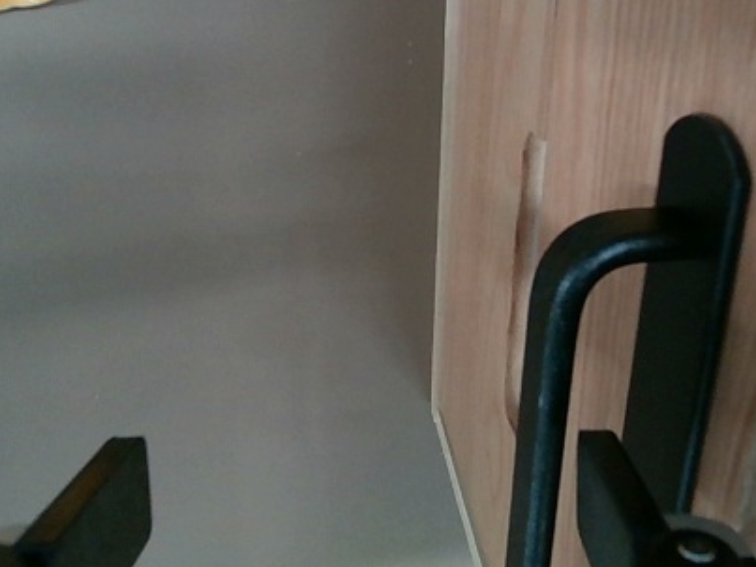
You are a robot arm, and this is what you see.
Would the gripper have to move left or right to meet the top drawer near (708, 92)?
Right
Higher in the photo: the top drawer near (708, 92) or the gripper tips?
The top drawer near (708, 92)
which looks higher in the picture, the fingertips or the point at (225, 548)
The fingertips
